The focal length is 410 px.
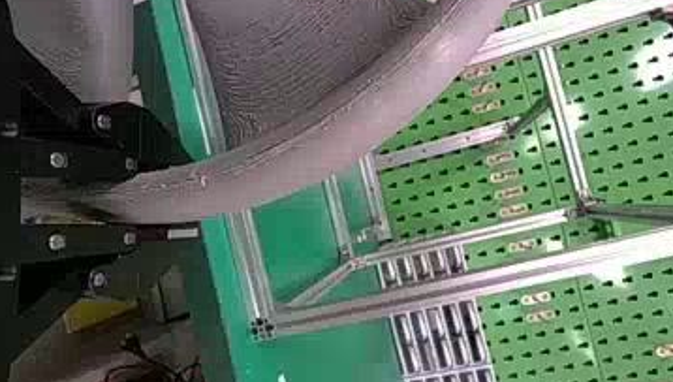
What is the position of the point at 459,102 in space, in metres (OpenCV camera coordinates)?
(0.352, -0.252, 1.143)

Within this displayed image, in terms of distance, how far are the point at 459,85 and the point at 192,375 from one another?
1003 millimetres

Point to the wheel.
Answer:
(337, 142)

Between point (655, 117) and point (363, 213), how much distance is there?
2.659 ft

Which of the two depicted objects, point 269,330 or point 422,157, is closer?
point 269,330

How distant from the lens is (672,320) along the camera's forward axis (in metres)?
0.996

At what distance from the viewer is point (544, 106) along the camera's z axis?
74.6 centimetres

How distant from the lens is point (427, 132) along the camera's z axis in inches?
45.75

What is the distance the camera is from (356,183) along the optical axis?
3.523 ft

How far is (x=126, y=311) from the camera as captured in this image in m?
1.257

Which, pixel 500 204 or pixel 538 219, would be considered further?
pixel 500 204

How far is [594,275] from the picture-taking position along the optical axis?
104.4cm

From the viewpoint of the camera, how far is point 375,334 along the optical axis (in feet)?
2.826

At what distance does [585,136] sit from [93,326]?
144.8 centimetres

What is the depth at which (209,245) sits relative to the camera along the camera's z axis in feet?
1.164

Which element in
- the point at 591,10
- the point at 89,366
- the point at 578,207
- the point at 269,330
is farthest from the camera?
the point at 89,366

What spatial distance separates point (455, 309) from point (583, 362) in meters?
0.418

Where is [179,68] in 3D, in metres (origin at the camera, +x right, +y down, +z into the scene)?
(-0.146, -0.114, 0.389)
